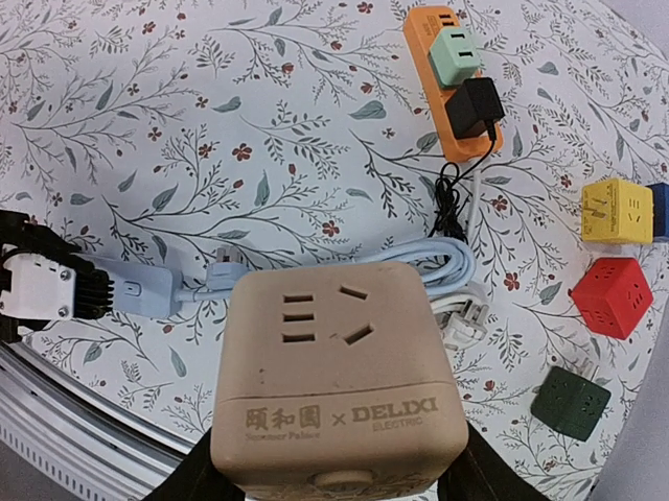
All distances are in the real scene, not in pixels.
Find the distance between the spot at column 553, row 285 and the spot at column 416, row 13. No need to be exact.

The distance of the spot at column 553, row 285 from the spot at column 416, row 13 is about 0.30 m.

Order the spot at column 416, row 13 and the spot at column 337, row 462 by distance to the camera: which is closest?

Looking at the spot at column 416, row 13 and the spot at column 337, row 462, the camera sits closer to the spot at column 337, row 462.

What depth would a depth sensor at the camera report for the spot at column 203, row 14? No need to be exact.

The camera sees the spot at column 203, row 14 at a depth of 0.31 m.

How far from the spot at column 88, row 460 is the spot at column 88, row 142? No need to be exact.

The segment joining the spot at column 88, row 142 and the spot at column 88, row 460 has a length of 0.35 m.

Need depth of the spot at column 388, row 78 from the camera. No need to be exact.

In this image, the depth of the spot at column 388, row 78 is roughly 0.31 m.

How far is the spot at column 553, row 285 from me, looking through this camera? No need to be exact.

The distance between the lens and the spot at column 553, row 285 is 0.32 m.

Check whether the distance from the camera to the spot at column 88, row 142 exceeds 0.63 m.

No.

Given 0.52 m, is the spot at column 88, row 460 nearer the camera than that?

Yes.

